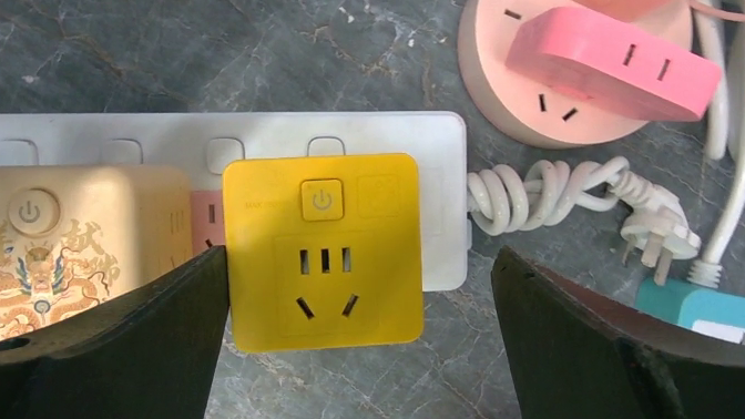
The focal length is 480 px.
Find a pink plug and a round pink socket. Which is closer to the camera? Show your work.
Pink plug: pixel (614, 61), depth ~ 15.3 cm
Round pink socket: pixel (493, 31), depth ~ 20.7 cm
Depths: 15.3 < 20.7
Closer: pink plug
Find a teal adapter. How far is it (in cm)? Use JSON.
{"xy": [708, 316], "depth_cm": 21.9}
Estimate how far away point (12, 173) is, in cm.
13.7
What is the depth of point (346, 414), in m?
0.24
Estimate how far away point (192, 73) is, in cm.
22.6
